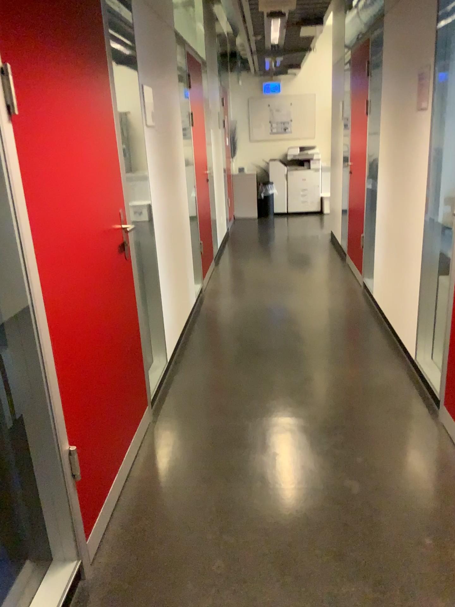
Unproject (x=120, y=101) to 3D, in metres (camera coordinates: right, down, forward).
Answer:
(-0.53, -0.98, 2.54)

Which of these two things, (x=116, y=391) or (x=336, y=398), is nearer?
(x=116, y=391)

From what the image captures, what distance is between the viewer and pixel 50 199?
60.7 inches

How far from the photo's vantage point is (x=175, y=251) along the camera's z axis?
351 centimetres

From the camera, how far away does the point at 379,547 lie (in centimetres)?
179

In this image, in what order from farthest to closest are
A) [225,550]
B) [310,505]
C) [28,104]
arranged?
[310,505] → [225,550] → [28,104]

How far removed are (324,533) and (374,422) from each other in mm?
815

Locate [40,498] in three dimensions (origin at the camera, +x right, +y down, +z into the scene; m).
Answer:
(-0.60, 0.64, 1.61)

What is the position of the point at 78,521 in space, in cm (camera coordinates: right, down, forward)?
(-49, 75, 168)

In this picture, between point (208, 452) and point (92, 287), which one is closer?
point (92, 287)

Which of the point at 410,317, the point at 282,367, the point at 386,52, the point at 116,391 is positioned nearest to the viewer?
the point at 116,391

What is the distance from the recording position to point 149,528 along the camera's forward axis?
194cm

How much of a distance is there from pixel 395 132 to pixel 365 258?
1296mm

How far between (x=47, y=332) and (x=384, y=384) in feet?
6.72

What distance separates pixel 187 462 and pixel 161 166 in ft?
5.92

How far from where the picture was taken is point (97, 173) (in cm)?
198

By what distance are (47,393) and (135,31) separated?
80.2 inches

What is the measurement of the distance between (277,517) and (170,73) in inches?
116

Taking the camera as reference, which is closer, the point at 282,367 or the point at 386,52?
the point at 282,367

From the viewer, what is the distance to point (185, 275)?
3.97 meters

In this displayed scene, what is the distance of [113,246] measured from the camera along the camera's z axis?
7.17 ft

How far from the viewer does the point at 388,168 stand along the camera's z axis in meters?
3.55

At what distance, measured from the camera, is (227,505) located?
2.04 meters
